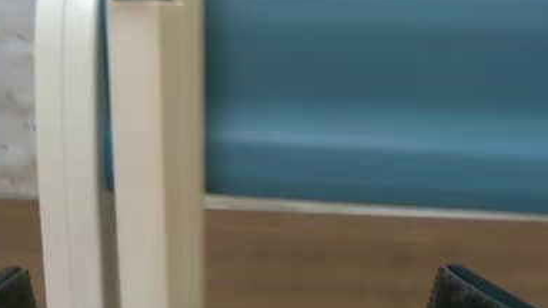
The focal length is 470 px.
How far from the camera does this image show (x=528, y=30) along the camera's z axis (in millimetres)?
132

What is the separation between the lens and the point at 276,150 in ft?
0.472

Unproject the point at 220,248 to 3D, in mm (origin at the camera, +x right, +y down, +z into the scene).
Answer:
(-51, 89, 445)

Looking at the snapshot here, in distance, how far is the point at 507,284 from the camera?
41.5cm

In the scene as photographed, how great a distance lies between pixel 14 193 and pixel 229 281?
283 millimetres

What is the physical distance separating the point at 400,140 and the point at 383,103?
0.039ft

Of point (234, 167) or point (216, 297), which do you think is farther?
point (216, 297)

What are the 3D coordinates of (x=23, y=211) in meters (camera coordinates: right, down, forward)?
(-0.271, 0.063, 0.486)

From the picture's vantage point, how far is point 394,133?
0.141 meters

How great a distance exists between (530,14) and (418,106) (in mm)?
37

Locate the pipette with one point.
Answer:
(151, 154)

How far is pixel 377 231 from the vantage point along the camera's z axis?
472 mm

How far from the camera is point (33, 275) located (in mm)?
405

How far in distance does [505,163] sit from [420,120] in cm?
2.6

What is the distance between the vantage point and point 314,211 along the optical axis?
50.0 centimetres

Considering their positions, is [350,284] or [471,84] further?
[350,284]

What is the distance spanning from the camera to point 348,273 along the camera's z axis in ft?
1.381

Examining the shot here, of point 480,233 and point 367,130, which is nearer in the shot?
point 367,130
